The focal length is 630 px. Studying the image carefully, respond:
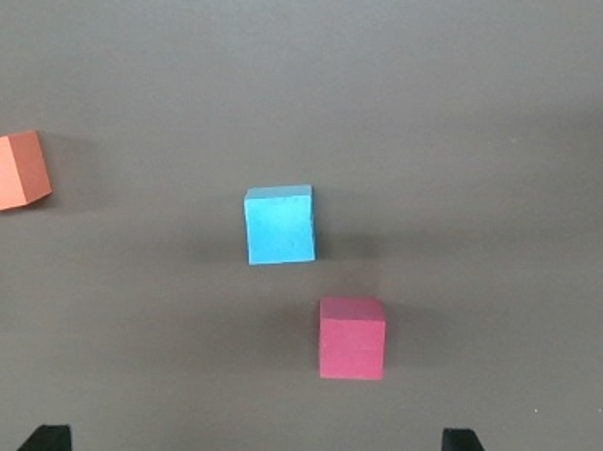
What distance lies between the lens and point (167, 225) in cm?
61.6

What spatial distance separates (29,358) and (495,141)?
0.518 meters

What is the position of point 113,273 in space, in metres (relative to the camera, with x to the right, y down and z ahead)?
(-0.188, 0.048, 0.628)

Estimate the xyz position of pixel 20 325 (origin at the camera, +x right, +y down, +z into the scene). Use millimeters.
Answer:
(-288, 102, 642)

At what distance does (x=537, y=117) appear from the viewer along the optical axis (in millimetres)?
590

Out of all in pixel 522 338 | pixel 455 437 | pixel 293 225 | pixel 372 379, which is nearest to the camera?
pixel 455 437

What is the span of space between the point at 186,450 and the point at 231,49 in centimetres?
41.9

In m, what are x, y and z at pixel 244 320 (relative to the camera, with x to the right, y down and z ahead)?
(-0.057, 0.096, 0.640)

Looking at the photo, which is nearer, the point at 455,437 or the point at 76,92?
the point at 455,437

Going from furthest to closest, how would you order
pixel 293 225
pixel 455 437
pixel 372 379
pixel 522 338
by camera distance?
1. pixel 522 338
2. pixel 372 379
3. pixel 293 225
4. pixel 455 437

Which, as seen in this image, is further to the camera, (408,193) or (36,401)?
(36,401)

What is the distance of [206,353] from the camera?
2.125ft

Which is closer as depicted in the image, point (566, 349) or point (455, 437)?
point (455, 437)

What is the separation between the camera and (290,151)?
1.964 ft

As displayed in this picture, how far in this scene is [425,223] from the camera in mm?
615

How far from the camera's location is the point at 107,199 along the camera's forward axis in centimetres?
61.0

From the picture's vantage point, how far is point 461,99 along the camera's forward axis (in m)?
0.587

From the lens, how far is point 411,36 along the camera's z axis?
0.574 meters

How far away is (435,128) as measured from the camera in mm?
593

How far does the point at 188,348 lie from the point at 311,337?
12.7 centimetres

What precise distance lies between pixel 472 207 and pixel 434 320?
0.399 feet

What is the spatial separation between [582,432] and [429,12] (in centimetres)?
46.4

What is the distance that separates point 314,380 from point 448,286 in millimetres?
168
